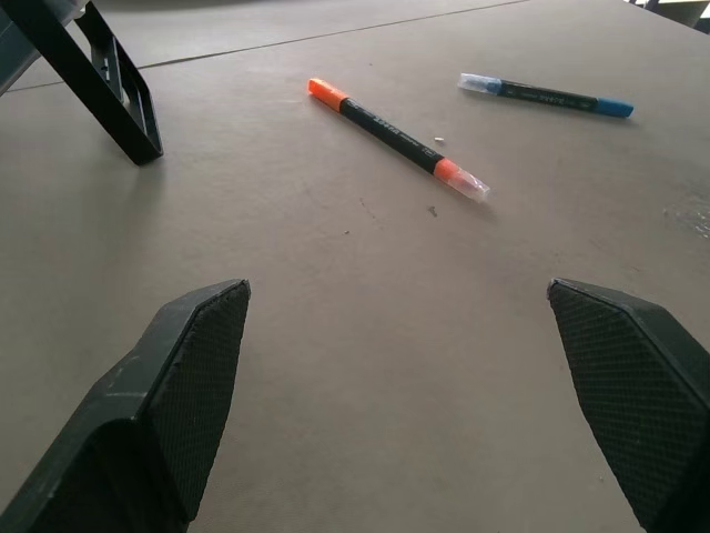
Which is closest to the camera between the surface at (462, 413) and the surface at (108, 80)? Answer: The surface at (462, 413).
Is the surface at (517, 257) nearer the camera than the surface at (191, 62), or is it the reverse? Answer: The nearer one is the surface at (517, 257).
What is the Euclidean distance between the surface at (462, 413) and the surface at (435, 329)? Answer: Estimated: 40 millimeters.
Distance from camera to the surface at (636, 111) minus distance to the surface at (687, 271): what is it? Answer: Roughly 133 millimeters farther from the camera.
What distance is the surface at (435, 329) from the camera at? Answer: Depth: 190 millimeters.
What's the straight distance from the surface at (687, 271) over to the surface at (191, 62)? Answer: Estimated: 359 millimeters.
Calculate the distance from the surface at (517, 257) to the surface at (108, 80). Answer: Around 227 millimeters, point to point.
